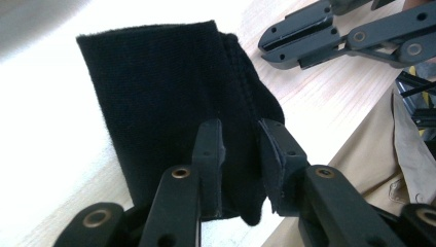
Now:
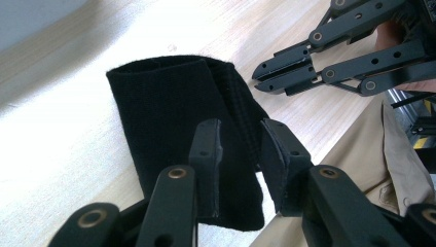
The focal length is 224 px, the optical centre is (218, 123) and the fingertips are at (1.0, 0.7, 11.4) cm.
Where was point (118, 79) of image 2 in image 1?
[93, 48]
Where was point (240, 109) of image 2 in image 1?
[244, 93]
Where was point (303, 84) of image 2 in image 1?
[323, 53]
